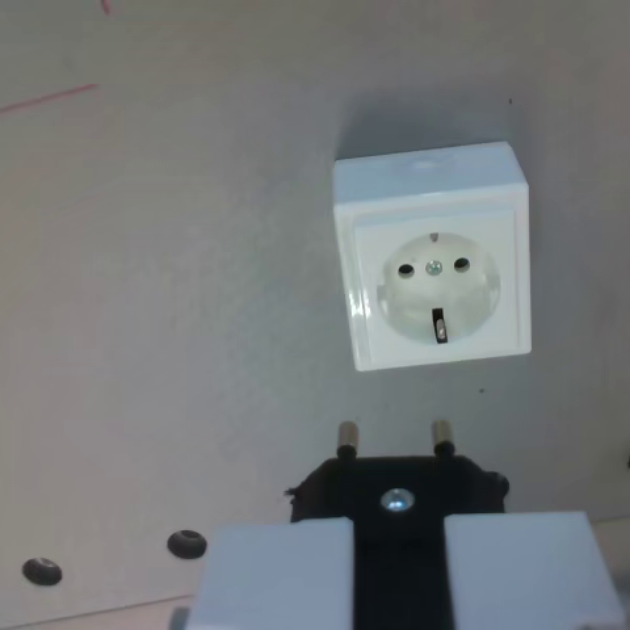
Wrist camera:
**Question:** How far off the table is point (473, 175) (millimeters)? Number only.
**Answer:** 34

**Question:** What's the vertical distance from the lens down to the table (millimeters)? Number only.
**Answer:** 283

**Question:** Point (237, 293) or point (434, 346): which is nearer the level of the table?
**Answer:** point (237, 293)

